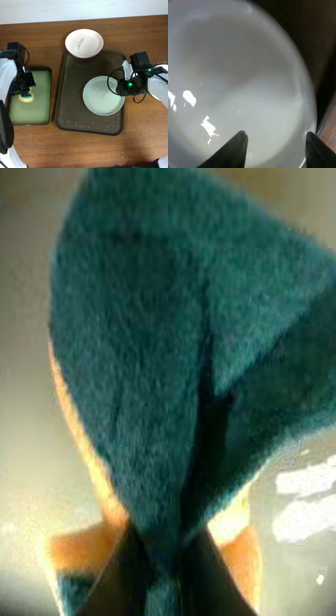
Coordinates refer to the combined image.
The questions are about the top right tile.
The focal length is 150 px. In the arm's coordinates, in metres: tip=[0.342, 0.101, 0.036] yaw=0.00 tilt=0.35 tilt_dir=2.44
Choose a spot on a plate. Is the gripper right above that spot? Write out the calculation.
Plate: pixel (215, 88)
Spot straight below the gripper: (288, 113)
Gap right in the picture ≈ -0.073 m
Gap up in the picture ≈ 0.018 m
Picture right, in the arm's axes = (cos(yaw), sin(yaw)) = (cos(0.00), sin(0.00)) = (1.000, 0.000)
Picture up, in the arm's axes = (-sin(yaw), cos(yaw)) = (0.000, 1.000)
Move = gap right · picture right + gap up · picture up = -0.073 · (1.000, 0.000) + 0.018 · (0.000, 1.000) = (-0.073, 0.018) m
Goal = tip + move = (0.342, 0.101) + (-0.073, 0.018) = (0.269, 0.119) m
Distance to move = √((-0.073)² + 0.018²) = 0.075 m
Lined up (within 0.02 m)? 0.075 ≥ 0.02, so no
